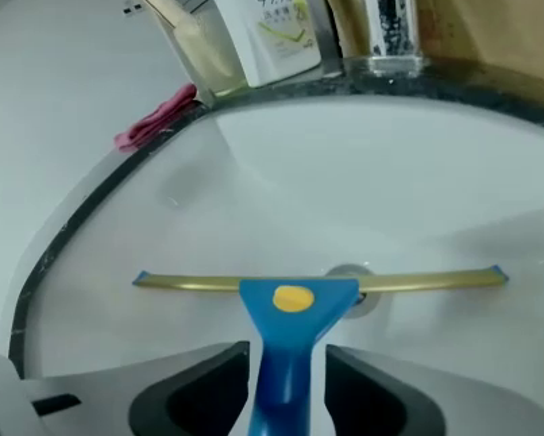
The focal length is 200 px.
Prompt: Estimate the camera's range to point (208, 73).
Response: It's 23.6 centimeters away.

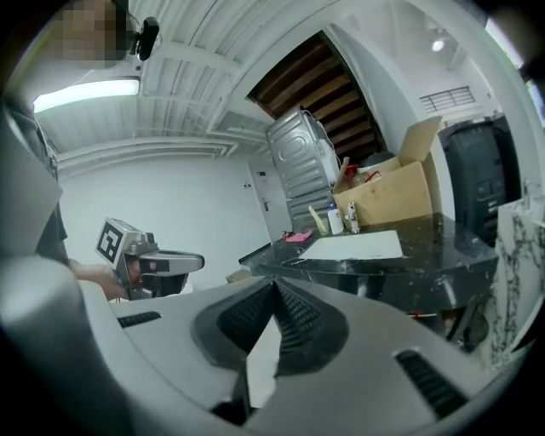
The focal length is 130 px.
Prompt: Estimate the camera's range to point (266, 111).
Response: It's 160.8 centimeters away.

